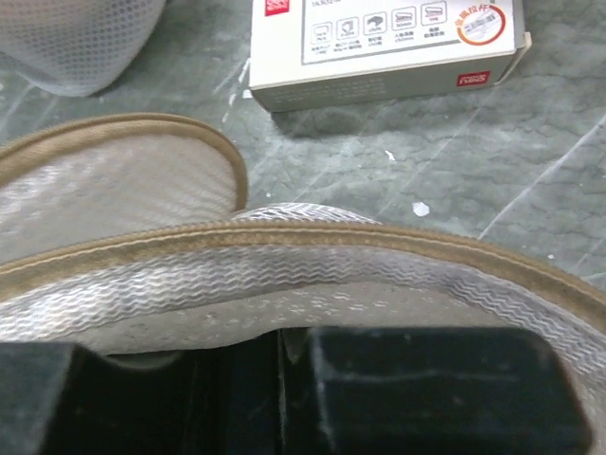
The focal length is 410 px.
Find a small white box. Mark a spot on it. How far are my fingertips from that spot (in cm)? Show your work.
Where the fingertips would meet: at (252, 277), depth ≈ 14.9 cm
Small white box: at (340, 51), depth ≈ 17.9 cm
Forward = object depth - fingertip depth = 17.9 - 14.9 = 3.0 cm
Right of the fingertips ≈ 3.7 cm
Down from the fingertips ≈ -9.5 cm
Distance = √(forward² + right² + down²) = √(3.0² + 3.7² + (-9.5)²) = 10.6 cm
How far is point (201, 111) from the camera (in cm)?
24.0
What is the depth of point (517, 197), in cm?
17.8
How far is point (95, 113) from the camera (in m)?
0.267
